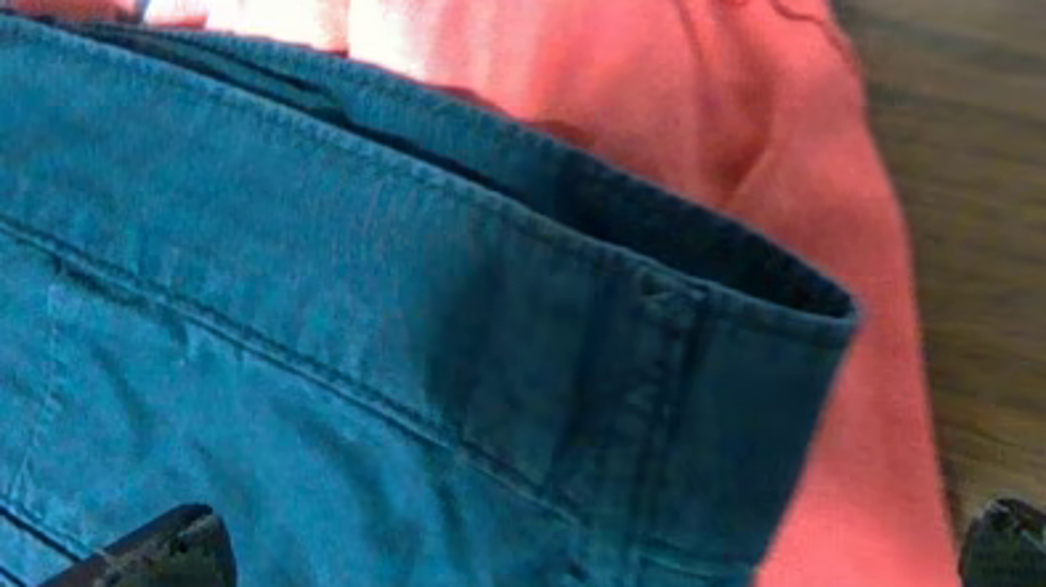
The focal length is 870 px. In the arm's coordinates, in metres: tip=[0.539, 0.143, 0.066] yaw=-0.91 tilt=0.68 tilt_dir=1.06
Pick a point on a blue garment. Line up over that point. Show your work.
Blue garment: pixel (165, 269)
Where the gripper would land: (661, 513)
Gap right in the picture ≈ -0.088 m
Gap up in the picture ≈ 0.038 m
Picture right, in the arm's axes = (cos(yaw), sin(yaw)) = (cos(-0.91), sin(-0.91)) = (0.614, -0.790)
Picture up, in the arm's axes = (-sin(yaw), cos(yaw)) = (0.790, 0.614)
Move = gap right × picture right + gap up × picture up = -0.088 × (0.614, -0.790) + 0.038 × (0.790, 0.614) = (-0.024, 0.093) m
Goal = tip + move = (0.539, 0.143) + (-0.024, 0.093) = (0.515, 0.236) m
Distance to move = √((-0.024)² + 0.093²) = 0.096 m
Lined up already (within 0.02 m)? 0.096 ≥ 0.02, so no
